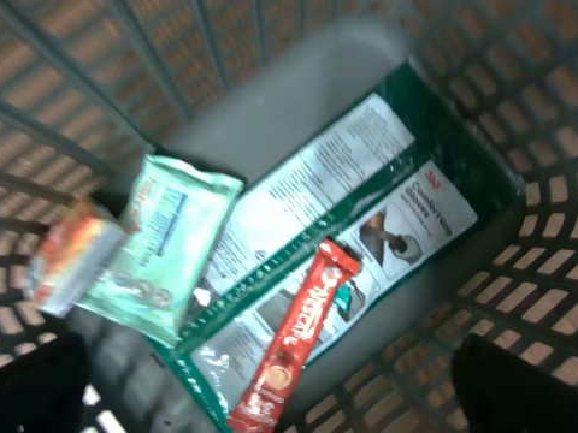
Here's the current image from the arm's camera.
Seen from the wrist camera, if the arm fetches the pale mint pouch and brings it back to the gripper's starting point, is the trip out a move to the left?
A. yes B. no
Answer: A
If this image were a map with north pointing down, which of the pale mint pouch or the red packet at (x=255, y=415) would lie further north?
A. the pale mint pouch B. the red packet
Answer: B
If the gripper pushed the pale mint pouch sideways away from itself, which way would the pale mint pouch slide, left or right, from the camera's view?
A. left B. right
Answer: A
